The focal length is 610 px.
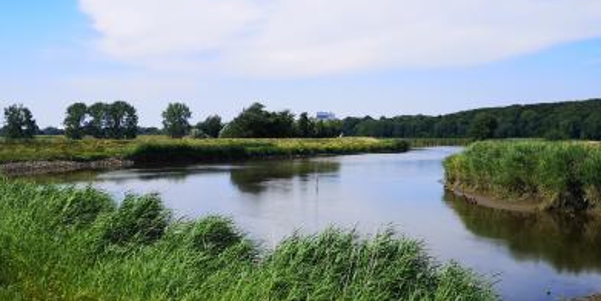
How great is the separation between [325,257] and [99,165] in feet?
154

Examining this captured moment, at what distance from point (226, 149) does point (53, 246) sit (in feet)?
188

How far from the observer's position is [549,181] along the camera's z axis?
25565 millimetres

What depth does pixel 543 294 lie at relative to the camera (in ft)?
45.9

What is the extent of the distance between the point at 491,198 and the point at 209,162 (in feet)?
124

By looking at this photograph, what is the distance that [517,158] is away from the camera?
28.8 metres

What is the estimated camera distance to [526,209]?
2656 centimetres

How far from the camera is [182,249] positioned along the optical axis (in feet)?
34.5

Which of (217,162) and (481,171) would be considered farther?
(217,162)

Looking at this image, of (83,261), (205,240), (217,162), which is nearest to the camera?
(83,261)

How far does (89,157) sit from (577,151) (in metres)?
43.6

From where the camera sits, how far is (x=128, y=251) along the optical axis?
11276mm

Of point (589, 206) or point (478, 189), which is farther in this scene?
point (478, 189)

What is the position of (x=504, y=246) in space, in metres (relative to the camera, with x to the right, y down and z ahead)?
(6.51, 3.06, 19.38)

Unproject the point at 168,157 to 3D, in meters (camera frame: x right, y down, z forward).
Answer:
(-13.61, 0.71, 62.48)

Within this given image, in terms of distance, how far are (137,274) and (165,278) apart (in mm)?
408

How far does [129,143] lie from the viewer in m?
68.3

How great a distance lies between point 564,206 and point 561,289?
1187 cm

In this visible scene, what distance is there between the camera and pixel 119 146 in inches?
2540

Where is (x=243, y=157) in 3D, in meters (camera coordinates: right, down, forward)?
(-6.50, 0.78, 69.28)

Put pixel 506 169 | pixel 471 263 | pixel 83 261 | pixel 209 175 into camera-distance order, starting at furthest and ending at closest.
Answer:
pixel 209 175 → pixel 506 169 → pixel 471 263 → pixel 83 261

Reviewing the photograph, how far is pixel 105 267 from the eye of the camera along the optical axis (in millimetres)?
9266

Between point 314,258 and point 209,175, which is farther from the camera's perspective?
point 209,175
